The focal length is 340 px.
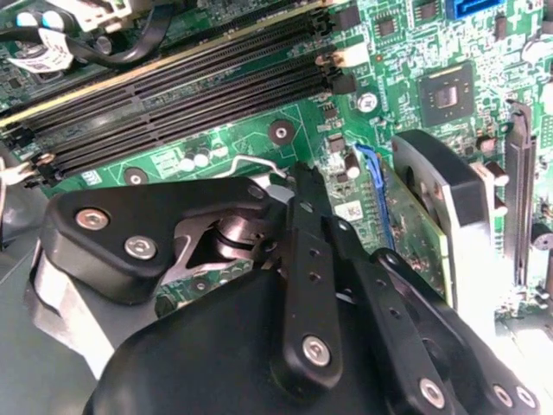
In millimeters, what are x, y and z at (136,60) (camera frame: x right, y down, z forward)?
(-44, -46, 108)

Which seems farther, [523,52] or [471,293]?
[523,52]

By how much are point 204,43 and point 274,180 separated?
0.218 ft

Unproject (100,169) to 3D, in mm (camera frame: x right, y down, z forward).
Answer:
(-86, -18, 167)

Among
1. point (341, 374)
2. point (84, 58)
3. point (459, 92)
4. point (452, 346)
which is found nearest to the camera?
point (341, 374)

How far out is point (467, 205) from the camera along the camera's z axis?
0.10 meters

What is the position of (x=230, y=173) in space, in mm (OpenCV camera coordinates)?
(-22, -16, 167)

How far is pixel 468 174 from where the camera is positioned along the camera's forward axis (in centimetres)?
9.6

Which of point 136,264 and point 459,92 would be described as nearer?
point 136,264

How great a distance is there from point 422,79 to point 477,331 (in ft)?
0.33

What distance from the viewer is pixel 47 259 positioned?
0.237 feet

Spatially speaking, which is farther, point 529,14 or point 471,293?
point 529,14

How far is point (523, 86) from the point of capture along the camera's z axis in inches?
5.61

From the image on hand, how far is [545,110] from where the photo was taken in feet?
0.48

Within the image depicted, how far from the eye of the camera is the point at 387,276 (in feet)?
0.32

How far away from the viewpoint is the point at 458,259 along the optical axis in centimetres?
10.1

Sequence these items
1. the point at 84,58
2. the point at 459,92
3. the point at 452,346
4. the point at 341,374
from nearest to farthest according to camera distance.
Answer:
the point at 341,374
the point at 452,346
the point at 84,58
the point at 459,92

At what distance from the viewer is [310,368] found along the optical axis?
0.06 metres

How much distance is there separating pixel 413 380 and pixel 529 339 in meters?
0.20

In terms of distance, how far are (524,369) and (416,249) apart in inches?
5.58

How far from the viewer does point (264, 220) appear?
114mm

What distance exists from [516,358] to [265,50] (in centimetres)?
22.3

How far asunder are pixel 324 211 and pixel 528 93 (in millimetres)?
103
